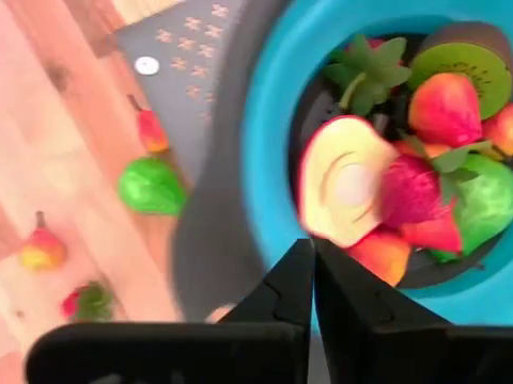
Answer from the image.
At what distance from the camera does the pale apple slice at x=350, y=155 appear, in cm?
16.0 cm

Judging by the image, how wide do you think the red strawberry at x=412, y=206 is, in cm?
2.5 cm

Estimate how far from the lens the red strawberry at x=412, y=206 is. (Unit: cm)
14.8 cm

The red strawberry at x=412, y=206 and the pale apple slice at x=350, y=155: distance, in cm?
3.5 cm

